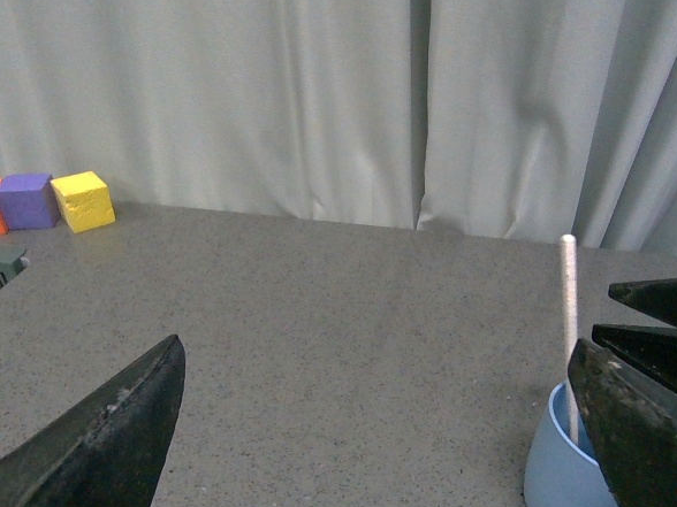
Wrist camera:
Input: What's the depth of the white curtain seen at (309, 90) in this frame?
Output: about 61.4 centimeters
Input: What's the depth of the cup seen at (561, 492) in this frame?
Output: about 29.6 centimeters
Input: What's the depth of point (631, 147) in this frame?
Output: about 61.5 centimeters
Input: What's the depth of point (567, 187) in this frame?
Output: about 64.5 centimeters
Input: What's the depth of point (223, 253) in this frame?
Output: about 63.3 centimeters
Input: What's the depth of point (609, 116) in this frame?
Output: about 61.6 centimeters
